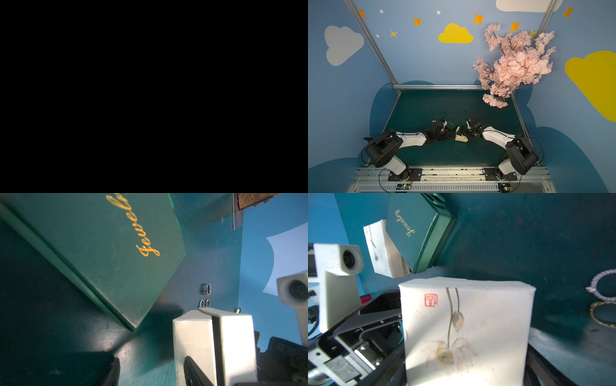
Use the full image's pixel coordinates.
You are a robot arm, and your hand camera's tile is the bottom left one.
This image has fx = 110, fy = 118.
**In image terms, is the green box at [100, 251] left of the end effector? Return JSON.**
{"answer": true}

